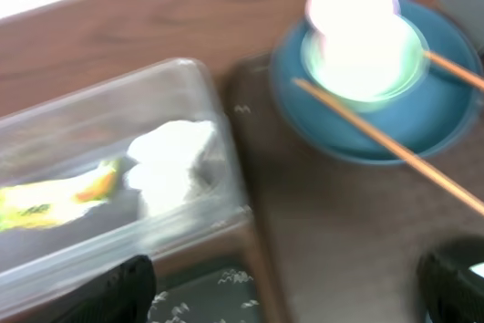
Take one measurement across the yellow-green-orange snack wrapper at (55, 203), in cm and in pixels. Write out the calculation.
True span ≈ 4.7 cm
Endpoints: (50, 181), (61, 223)
Span in the image = √((61 - 50)² + (223 - 181)²) = 43 px
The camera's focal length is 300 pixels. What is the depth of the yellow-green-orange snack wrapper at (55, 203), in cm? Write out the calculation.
Depth = focal length · true span / span in the image = 300 · 4.7 / 43 = 32.8 cm
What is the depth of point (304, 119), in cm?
32.4
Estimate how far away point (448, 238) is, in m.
0.283
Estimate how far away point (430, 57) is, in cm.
30.5
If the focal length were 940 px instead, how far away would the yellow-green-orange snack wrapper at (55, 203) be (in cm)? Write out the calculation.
Depth = focal length · true span / span in the image = 940 · 4.7 / 43 = 102.7 cm
